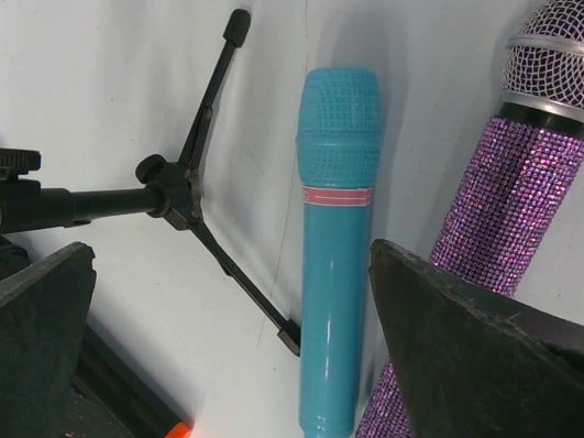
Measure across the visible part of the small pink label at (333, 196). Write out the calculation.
True span ≈ 3.4 cm
Edge pixels: (303, 196), (371, 197)
Span in the image = √((371 - 303)² + (197 - 196)²) = 68 px
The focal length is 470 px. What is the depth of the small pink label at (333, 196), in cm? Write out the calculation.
Depth = focal length · true span / span in the image = 470 · 3.4 / 68 = 23.5 cm
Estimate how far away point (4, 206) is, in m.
0.191
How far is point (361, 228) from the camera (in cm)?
24.8
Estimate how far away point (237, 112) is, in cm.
31.0
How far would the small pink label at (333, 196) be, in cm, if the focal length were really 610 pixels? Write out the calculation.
Depth = focal length · true span / span in the image = 610 · 3.4 / 68 = 30.5 cm
